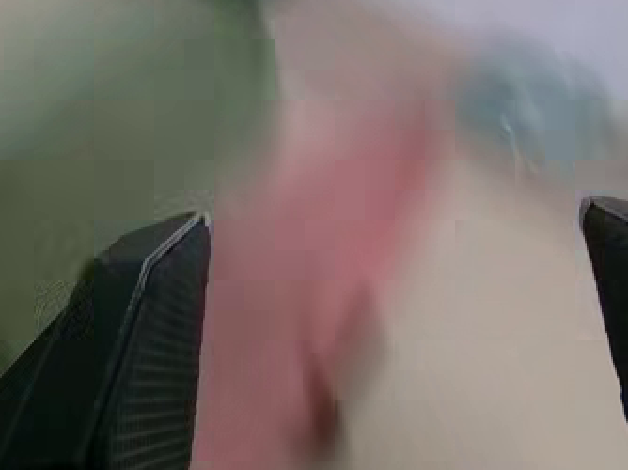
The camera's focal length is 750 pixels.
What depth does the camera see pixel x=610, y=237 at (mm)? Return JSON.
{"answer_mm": 95}

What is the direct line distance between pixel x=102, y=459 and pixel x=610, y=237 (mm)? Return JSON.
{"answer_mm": 67}

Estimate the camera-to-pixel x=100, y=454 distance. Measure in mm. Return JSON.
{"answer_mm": 62}

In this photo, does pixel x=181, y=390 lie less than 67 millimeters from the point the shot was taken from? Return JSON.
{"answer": false}

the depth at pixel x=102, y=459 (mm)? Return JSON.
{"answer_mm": 62}

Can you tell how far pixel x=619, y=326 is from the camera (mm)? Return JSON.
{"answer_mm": 92}

